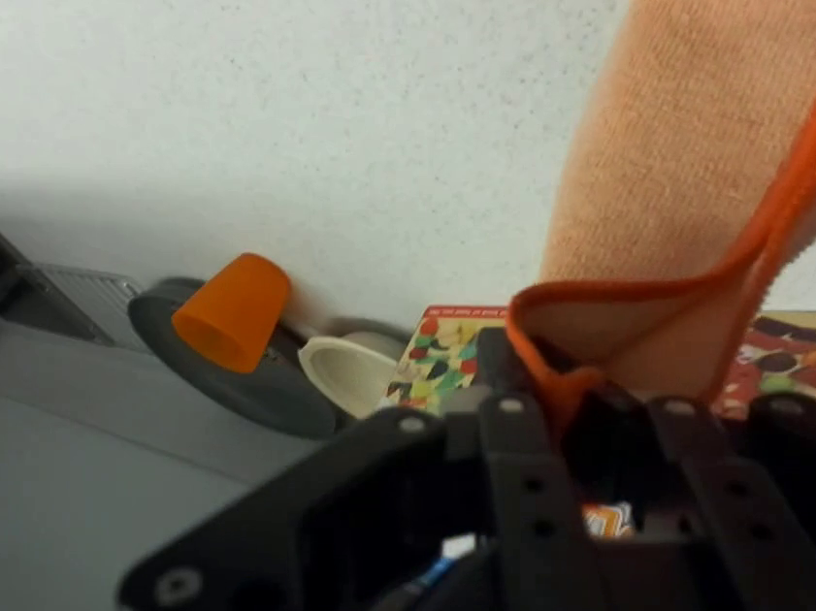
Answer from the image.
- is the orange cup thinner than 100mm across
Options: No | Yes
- Yes
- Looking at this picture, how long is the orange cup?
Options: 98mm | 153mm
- 98mm
